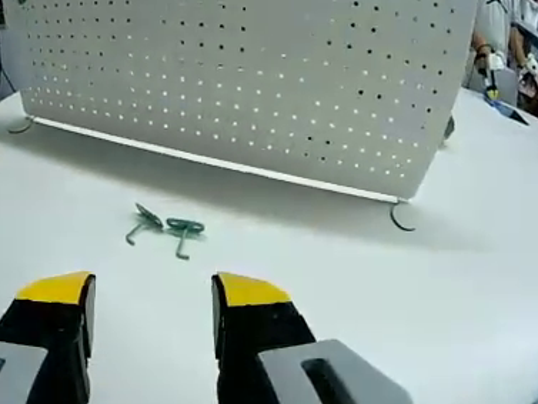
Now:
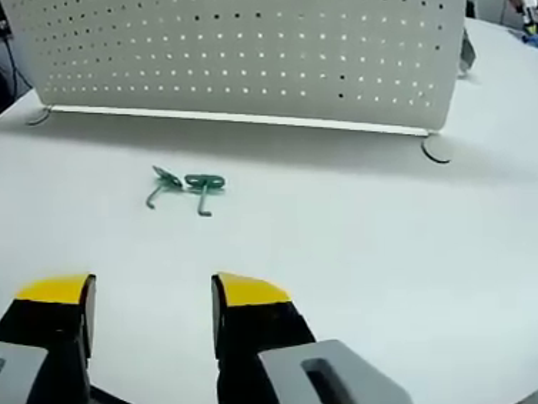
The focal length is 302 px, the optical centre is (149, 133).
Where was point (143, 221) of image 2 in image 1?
[122, 256]
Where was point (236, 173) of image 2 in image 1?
[213, 219]
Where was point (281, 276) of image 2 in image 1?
hidden
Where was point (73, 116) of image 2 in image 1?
[55, 132]
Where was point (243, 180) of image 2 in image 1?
[219, 227]
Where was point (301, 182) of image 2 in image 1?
[274, 235]
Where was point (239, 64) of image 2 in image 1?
[231, 113]
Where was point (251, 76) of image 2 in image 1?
[241, 126]
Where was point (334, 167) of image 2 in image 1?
[306, 225]
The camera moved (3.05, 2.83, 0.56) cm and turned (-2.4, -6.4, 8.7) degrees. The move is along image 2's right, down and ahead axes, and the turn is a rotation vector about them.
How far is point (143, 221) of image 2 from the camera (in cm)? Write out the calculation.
Same point in image 1: (122, 256)
Lens distortion: too large to triangulate
Depth ~ 31.2 cm
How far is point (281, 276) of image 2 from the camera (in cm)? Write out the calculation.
Same point in image 1: hidden, so can't triangulate
Depth ~ 21.9 cm
